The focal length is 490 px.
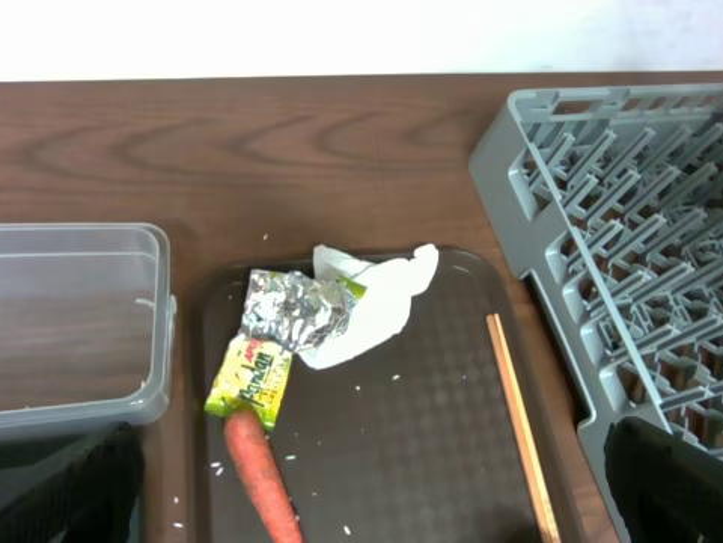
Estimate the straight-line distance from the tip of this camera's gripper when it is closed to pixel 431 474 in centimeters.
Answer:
33.6

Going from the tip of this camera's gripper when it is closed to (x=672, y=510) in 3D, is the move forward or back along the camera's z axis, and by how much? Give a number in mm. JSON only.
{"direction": "back", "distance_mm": 19}

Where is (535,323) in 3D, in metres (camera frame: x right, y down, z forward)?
(0.174, 0.052, 0.484)

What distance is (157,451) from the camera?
372 mm

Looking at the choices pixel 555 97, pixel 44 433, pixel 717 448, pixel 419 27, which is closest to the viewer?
pixel 44 433

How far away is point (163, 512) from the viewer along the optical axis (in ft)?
1.164

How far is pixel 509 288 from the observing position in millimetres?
498

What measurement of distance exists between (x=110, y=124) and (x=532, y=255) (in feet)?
1.470

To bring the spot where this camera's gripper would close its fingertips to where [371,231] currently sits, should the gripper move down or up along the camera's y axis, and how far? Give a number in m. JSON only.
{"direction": "up", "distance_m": 0.075}

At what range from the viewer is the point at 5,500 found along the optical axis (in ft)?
0.213

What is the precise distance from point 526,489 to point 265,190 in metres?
0.369

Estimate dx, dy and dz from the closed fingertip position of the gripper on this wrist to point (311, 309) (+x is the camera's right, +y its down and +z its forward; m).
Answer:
(-0.043, -0.002, 0.312)

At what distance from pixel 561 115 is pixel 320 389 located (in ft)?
1.299

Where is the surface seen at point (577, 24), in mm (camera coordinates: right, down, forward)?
(277, -316, 614)

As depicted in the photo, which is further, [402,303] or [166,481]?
[402,303]

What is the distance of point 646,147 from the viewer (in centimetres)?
60.2

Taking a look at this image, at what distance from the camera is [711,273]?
1.707 ft

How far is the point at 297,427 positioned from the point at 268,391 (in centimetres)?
3.7

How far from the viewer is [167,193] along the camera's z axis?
48.2 cm

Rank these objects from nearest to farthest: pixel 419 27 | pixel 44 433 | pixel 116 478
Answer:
pixel 116 478 → pixel 44 433 → pixel 419 27

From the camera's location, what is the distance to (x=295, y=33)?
538 millimetres

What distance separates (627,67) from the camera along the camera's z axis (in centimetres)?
70.4

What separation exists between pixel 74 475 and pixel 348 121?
0.535m

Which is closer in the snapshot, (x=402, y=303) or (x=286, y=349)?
(x=286, y=349)

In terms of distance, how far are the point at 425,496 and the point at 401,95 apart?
1.480ft

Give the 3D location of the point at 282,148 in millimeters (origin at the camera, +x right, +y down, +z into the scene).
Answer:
(-85, -133, 533)

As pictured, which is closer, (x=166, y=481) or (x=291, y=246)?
(x=166, y=481)
